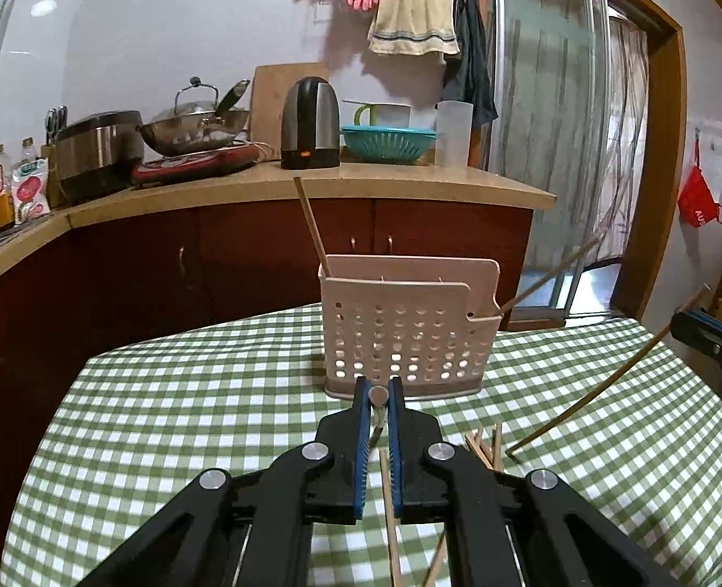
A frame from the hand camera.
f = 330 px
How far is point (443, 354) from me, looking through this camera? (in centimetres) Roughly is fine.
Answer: 32 centimetres
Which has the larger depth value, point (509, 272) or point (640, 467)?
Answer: point (509, 272)
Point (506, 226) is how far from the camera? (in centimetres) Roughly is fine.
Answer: 66 centimetres
